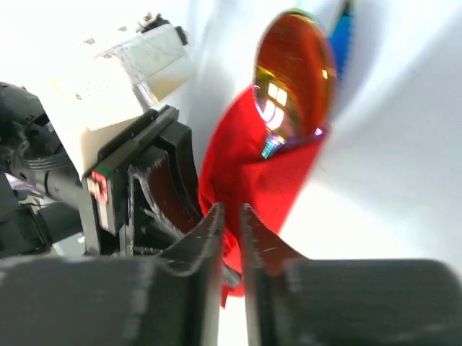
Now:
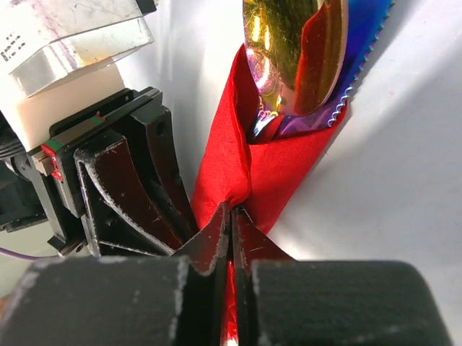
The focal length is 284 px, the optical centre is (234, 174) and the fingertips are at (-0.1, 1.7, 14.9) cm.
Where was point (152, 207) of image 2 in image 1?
[185, 212]
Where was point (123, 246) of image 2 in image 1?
[155, 249]
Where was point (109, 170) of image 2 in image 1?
[155, 182]
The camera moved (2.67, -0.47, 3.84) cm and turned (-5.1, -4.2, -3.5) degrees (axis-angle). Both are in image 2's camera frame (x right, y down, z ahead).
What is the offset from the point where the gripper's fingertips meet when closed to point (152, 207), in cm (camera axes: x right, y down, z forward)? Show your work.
Match in image 1: (185, 212)
Lens distortion: small
With the camera's turn undone = (185, 212) rotated by (5.1, 4.2, 3.5) degrees = (205, 184)
Parallax in x = 205 - 152 = 53 px
Pixels from centre = 205 - 234 = -29 px
Depth = (focal length · move right - pixels from centre · move ahead) / parallax = (284 · 2.67 - (-29) · 3.84) / 53 = (758.28 - (-111.36)) / 53 = 869.64 / 53 = 16.4 cm
Right of the camera = (x - centre x) · depth / focal length = (152 - 234) · 16.4 / 284 = -4.7 cm
Down from the camera = (y - centre y) · depth / focal length = (207 - 174) · 16.4 / 284 = 1.9 cm
From the fingertips = (right, down, depth) - fingertips = (-4.7, 1.9, 16.4) - (-0.1, 1.7, 14.9) = (-4.6, 0.2, 1.5) cm
Between the fingers? maybe
